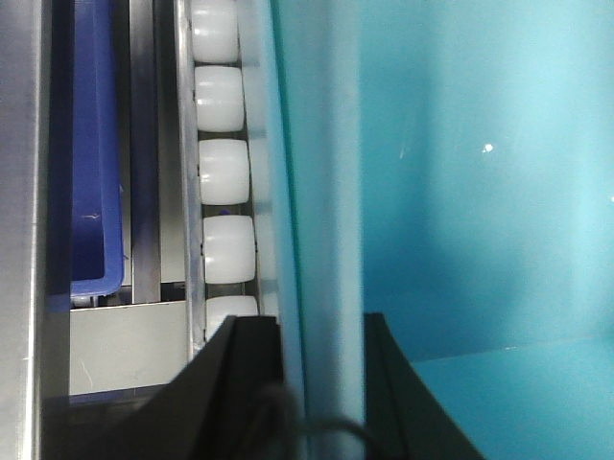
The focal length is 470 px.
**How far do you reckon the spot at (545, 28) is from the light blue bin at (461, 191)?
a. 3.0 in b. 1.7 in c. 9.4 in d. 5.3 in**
a

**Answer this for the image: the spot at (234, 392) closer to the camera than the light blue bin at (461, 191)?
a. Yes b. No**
a

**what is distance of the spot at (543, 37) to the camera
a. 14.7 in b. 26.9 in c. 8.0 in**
c

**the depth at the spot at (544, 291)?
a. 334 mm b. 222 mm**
b

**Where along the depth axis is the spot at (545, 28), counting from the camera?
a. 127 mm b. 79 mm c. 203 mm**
c

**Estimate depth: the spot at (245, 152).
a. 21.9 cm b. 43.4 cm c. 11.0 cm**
a

